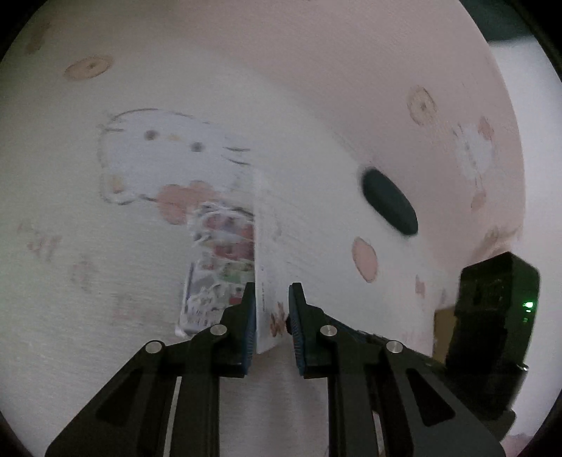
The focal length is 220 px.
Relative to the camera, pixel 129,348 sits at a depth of 8 cm.
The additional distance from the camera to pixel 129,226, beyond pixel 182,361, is 4 cm.
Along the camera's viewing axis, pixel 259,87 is 22 cm out.
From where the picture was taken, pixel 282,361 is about 13 cm away.
